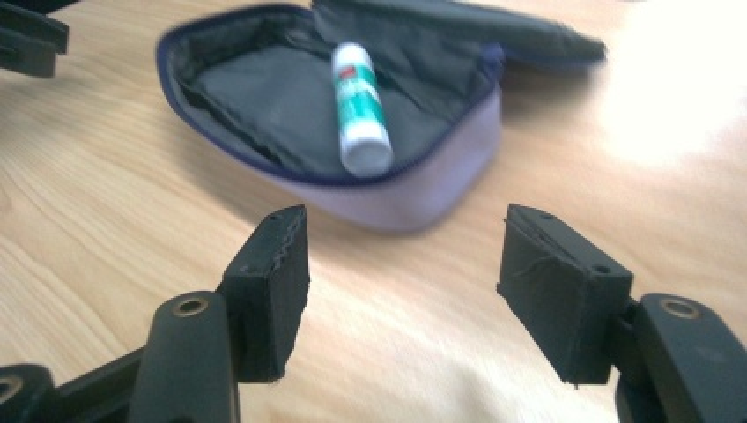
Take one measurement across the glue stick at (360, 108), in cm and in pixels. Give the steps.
Physical size ~ 2.2 cm
Edge pixels: (339, 111), (382, 107)
Size in the image = sqrt((382 - 339)**2 + (111 - 107)**2) = 43 px
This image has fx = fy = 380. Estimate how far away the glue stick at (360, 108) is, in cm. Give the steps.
Distance from the camera = focal length * physical size / size in the image = 380 * 2.2 / 43 = 19.4 cm
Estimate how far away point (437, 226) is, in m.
0.181
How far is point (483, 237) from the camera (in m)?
0.175
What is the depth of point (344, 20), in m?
0.278
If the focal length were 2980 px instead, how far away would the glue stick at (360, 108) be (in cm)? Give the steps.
Distance from the camera = focal length * physical size / size in the image = 2980 * 2.2 / 43 = 152.5 cm
